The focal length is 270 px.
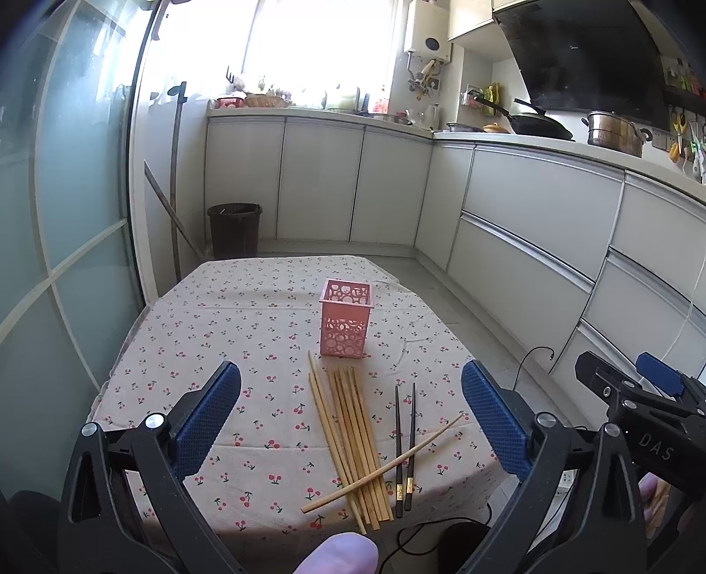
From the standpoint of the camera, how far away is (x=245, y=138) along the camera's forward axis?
1111 millimetres

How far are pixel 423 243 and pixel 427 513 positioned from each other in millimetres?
1398

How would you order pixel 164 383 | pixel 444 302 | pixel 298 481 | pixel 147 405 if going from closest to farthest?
pixel 298 481 → pixel 147 405 → pixel 164 383 → pixel 444 302

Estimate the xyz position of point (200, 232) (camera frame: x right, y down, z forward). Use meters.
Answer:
(-0.742, -0.276, 1.169)

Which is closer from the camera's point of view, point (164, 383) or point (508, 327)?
point (164, 383)

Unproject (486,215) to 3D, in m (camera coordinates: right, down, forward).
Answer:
(0.542, -0.297, 0.979)

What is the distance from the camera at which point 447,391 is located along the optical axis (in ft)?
1.25

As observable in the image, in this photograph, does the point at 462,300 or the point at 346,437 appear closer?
the point at 346,437

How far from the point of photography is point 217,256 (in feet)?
3.67

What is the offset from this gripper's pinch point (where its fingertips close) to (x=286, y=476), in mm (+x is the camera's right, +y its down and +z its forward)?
(-71, 166, 105)

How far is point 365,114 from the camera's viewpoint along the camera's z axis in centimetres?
144.3

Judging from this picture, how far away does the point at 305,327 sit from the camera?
48.6 cm

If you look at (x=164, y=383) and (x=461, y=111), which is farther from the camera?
(x=461, y=111)

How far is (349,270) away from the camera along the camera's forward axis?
71.6 centimetres

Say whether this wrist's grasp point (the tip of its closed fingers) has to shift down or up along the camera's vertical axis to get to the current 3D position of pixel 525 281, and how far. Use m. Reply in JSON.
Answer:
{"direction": "up", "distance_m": 0.058}

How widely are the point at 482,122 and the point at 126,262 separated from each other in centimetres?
204.4

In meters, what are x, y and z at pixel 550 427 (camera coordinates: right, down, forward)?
(0.060, 0.042, 0.058)

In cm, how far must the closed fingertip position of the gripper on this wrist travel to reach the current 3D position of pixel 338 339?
28.3

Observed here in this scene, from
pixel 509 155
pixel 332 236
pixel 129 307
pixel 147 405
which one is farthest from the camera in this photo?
pixel 332 236

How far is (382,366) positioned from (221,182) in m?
1.23

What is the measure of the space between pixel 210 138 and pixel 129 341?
113.4 cm

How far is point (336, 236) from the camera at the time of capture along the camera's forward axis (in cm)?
148.5

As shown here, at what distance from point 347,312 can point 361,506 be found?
0.838ft

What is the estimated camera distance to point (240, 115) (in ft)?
3.42

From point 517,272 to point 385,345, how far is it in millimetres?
661

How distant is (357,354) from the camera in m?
0.42

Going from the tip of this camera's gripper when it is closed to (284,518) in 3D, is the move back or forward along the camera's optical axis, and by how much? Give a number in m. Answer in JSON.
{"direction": "forward", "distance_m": 0.060}
